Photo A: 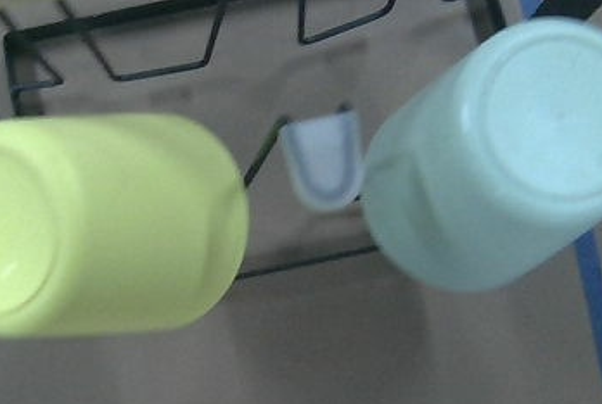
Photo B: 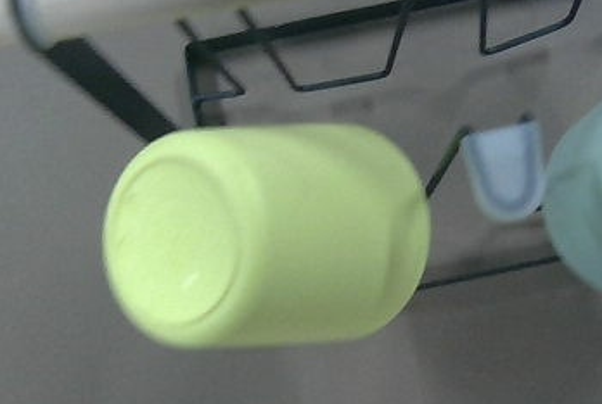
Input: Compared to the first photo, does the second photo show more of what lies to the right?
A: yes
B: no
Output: B
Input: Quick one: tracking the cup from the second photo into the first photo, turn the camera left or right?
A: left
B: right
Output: A
